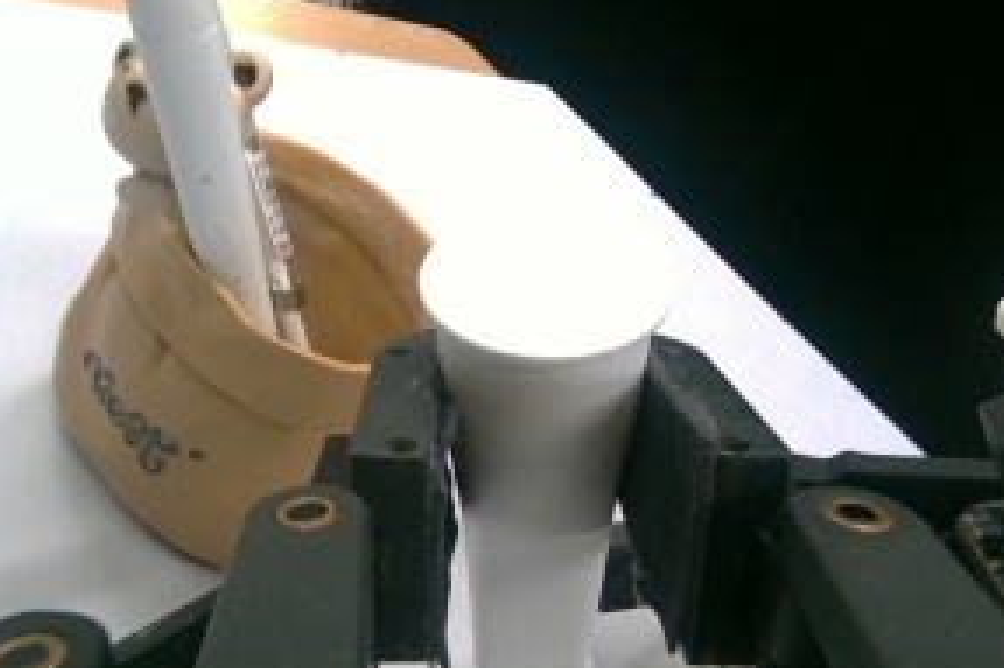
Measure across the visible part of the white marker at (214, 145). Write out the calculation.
Physical span ≈ 1.2 cm
Edge pixels: (170, 157), (238, 139)
Span in pixels = √((238 − 170)² + (157 − 139)²) = 70 px
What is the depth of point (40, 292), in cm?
22.1
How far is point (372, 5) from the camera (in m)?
1.494
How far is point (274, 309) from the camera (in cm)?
16.1
